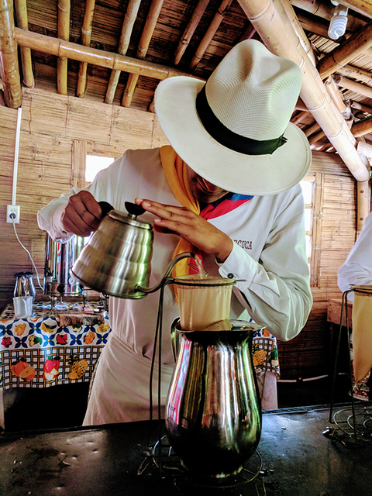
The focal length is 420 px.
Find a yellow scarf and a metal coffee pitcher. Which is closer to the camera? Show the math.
Yellow scarf: pixel (182, 196), depth ≈ 96.2 cm
Metal coffee pitcher: pixel (214, 400), depth ≈ 60.5 cm
Compare the depths: 60.5 < 96.2
Closer: metal coffee pitcher
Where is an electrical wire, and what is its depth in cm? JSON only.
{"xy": [28, 252], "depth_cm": 224.4}
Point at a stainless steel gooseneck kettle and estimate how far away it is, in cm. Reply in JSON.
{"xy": [121, 254], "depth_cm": 67.5}
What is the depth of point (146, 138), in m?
2.523
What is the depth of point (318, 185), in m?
3.134
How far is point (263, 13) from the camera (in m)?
1.399
